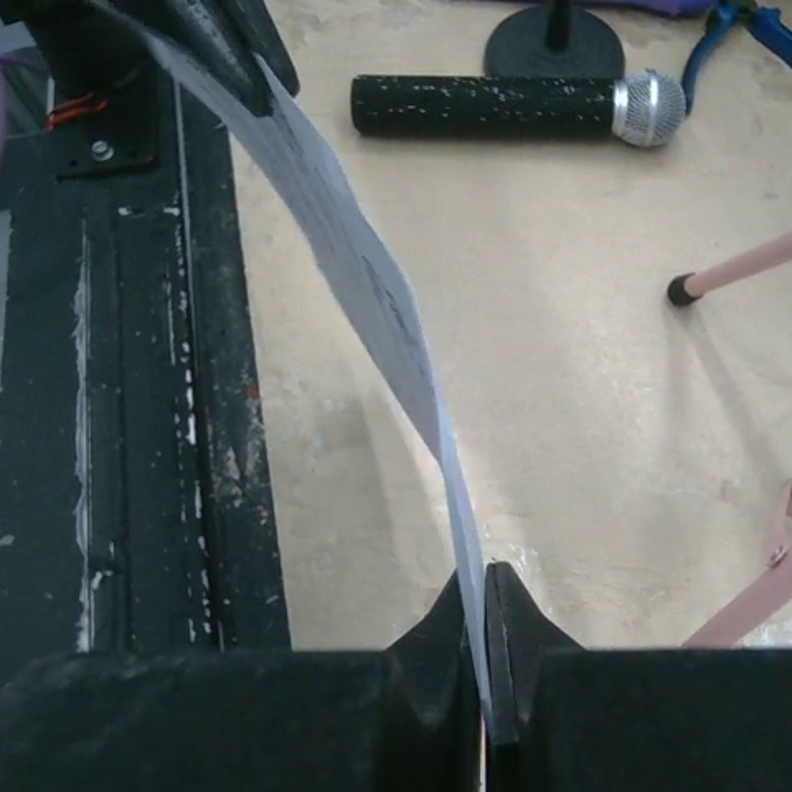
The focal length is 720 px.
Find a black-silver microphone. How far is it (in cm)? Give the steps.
Location: (543, 108)
Edge pixels: (352, 108), (683, 108)
Apparent size = 683 - 352 = 331 px
Actual size ≈ 23.1 cm
Distance = focal length · actual size / apparent size = 720 · 23.1 / 331 = 50.2 cm
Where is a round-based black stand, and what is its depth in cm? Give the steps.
Location: (553, 42)
Edge pixels: (491, 37), (619, 40)
Apparent size = √((619 - 491)² + (40 - 37)²) = 128 px
Actual size ≈ 10.0 cm
Distance = focal length · actual size / apparent size = 720 · 10.0 / 128 = 56.2 cm
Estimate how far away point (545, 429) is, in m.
0.431
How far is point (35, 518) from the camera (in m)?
0.393
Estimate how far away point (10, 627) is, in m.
0.368
